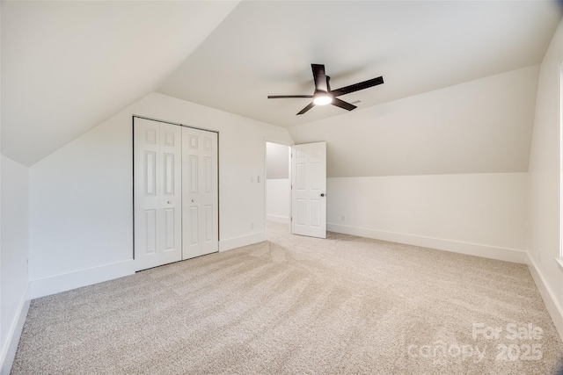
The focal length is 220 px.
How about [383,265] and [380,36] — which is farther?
[383,265]

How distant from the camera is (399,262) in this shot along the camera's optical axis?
3.36 meters

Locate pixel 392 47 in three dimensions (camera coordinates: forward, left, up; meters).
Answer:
(2.08, -1.04, 1.30)

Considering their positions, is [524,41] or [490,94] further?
[490,94]

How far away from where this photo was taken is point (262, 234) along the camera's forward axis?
178 inches

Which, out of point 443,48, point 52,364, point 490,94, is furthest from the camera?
point 490,94

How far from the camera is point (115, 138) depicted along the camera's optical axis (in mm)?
2807

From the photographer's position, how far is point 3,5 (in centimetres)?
57

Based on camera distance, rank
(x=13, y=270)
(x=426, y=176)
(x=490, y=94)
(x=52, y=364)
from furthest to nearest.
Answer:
1. (x=426, y=176)
2. (x=490, y=94)
3. (x=13, y=270)
4. (x=52, y=364)

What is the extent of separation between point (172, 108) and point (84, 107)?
1.62 m

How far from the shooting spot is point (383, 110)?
3.59 meters

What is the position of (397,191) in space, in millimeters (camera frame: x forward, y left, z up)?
(4535, -2351, -72)

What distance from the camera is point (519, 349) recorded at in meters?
1.59

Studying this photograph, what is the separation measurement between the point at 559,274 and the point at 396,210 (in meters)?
2.72

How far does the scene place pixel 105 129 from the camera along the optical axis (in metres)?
2.73

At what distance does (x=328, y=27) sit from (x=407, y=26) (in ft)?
2.10

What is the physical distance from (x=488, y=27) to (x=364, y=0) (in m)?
1.16

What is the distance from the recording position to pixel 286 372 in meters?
1.40

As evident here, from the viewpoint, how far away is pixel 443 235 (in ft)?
13.1

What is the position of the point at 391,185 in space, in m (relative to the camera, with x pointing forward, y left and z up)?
(4.60, -2.27, 0.04)

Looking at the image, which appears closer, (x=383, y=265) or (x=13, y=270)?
(x=13, y=270)

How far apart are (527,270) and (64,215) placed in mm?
5784

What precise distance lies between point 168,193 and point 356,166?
146 inches
